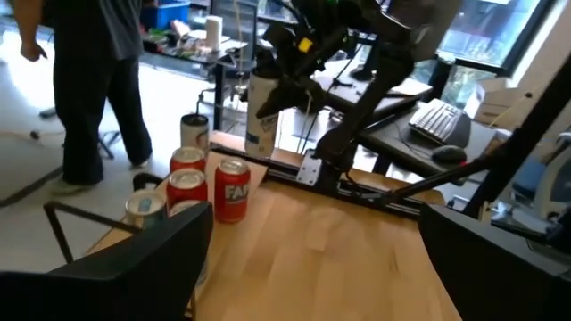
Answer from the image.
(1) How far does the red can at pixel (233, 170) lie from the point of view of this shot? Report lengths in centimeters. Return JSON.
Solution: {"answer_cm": 51.1}
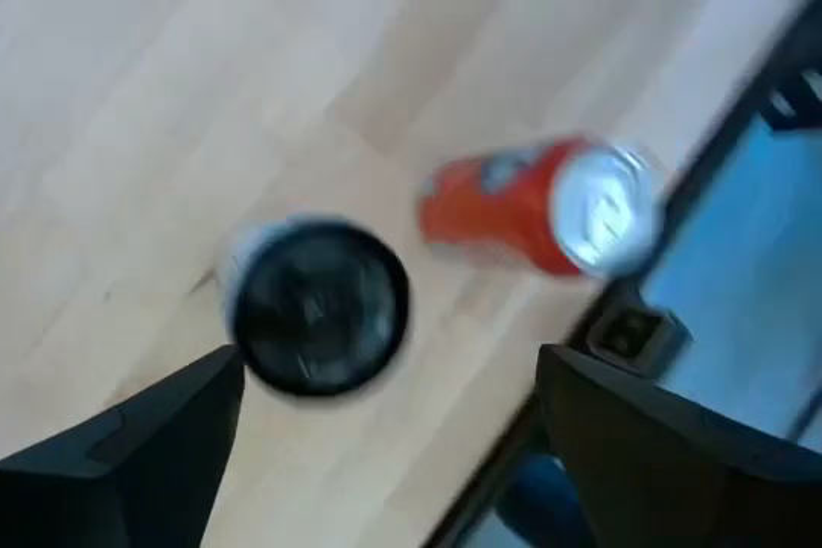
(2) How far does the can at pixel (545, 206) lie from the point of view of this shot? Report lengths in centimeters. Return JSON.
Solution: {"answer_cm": 20.3}
